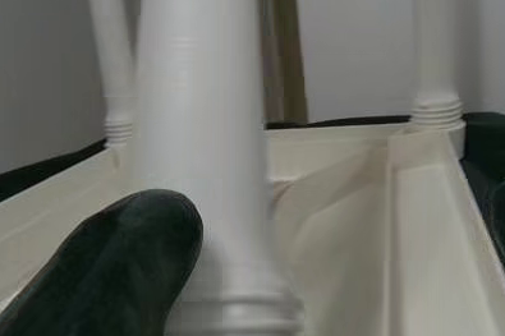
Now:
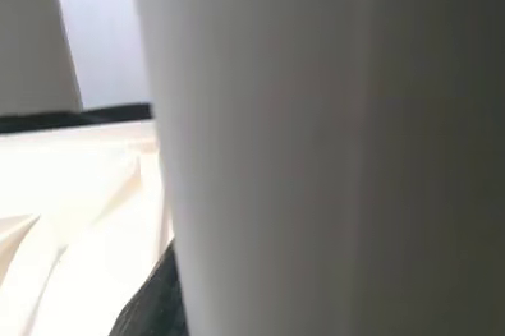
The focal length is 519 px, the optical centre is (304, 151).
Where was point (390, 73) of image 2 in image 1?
out of view
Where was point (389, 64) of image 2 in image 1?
out of view
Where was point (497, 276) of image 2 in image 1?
out of view
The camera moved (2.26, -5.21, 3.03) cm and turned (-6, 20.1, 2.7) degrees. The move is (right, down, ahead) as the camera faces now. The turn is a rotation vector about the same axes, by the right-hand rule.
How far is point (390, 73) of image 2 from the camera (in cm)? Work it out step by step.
Same point in image 1: out of view, so can't triangulate
Depth by eye ≈ 4.2 cm
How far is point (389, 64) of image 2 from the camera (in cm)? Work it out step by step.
Same point in image 1: out of view, so can't triangulate
Depth by eye ≈ 4.2 cm
